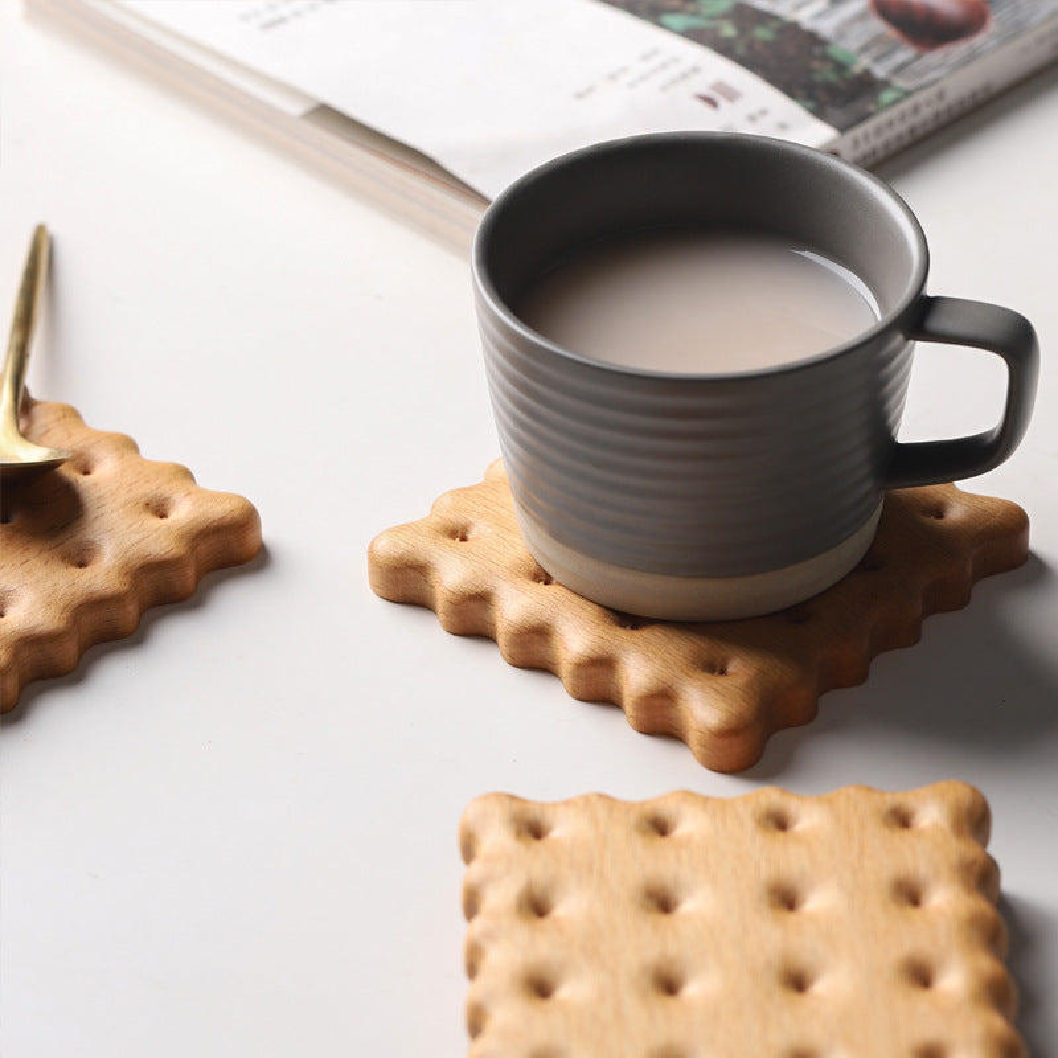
What distance is the gray ceramic mug from the camera at?
a: 15.9 centimeters b: 26.0 centimeters c: 42.3 centimeters
c: 42.3 centimeters
What is the distance between the camera and point (447,743)?
a: 96.6 centimeters b: 46.1 centimeters c: 66.7 centimeters
b: 46.1 centimeters
Say the depth of the cookie shaped coaster at (696,657).
a: 24.6 centimeters b: 45.9 centimeters
b: 45.9 centimeters
How far is point (263,721) from me, looking through this camera?
a: 109.3 centimeters b: 30.5 centimeters c: 46.7 centimeters d: 71.4 centimeters
c: 46.7 centimeters
